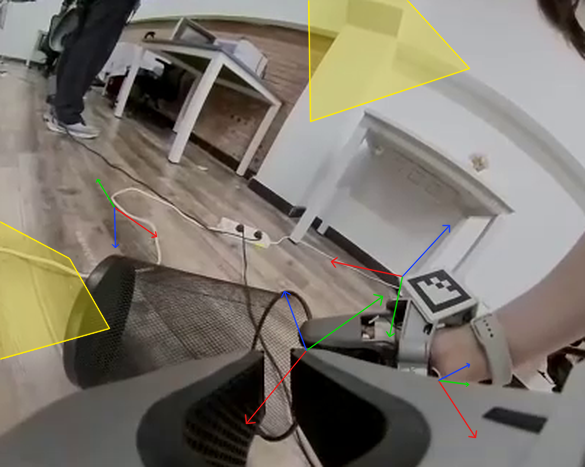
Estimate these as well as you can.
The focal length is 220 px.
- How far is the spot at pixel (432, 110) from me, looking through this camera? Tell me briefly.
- Approximately 1.30 meters.
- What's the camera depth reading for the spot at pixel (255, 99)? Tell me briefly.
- Roughly 1.87 meters.
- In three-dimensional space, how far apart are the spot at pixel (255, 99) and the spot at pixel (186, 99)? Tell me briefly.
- It comes to 0.96 meters.
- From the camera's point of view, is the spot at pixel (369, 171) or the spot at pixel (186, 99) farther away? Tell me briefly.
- The more distant is the spot at pixel (186, 99).
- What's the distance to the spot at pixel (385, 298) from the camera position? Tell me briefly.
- The camera is 1.25 meters from the spot at pixel (385, 298).
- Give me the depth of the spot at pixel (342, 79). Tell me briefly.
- Maybe 1.36 meters.
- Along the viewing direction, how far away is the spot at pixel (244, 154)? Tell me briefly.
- The camera is 1.95 meters from the spot at pixel (244, 154).
